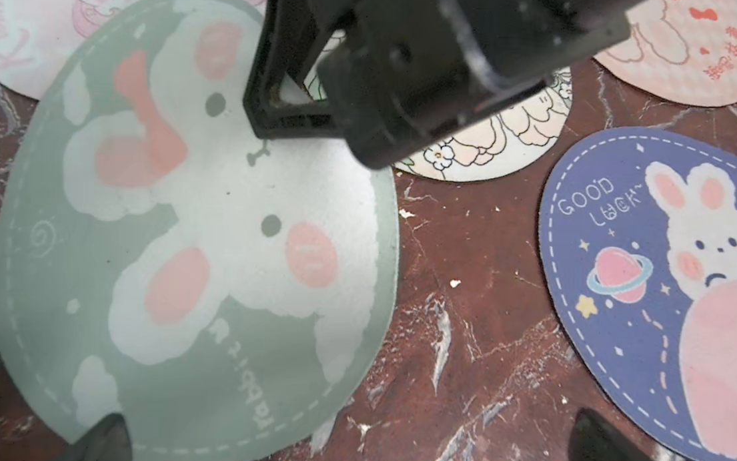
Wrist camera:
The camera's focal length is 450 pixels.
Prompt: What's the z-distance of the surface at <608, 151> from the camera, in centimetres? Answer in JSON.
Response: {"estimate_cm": 27.7}

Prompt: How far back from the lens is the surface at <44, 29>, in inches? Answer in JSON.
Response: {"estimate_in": 8.9}

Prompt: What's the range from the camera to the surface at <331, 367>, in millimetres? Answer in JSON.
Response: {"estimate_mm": 149}

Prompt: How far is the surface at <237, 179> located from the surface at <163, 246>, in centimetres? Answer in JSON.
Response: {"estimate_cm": 3.5}

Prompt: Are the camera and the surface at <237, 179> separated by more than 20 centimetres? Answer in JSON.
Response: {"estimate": false}

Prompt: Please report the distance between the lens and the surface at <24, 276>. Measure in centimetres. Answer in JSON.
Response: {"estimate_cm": 17.1}

